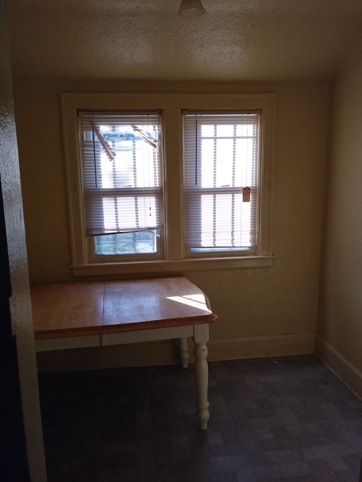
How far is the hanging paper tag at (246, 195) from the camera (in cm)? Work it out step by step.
Edge pixels: (246, 186), (246, 202)
True size ≈ 13.0 cm
Size in pixels = 202 - 186 = 16 px
Focal length ≈ 340 px
Distance = focal length · true size / size in pixels = 340 · 13.0 / 16 = 276.2 cm
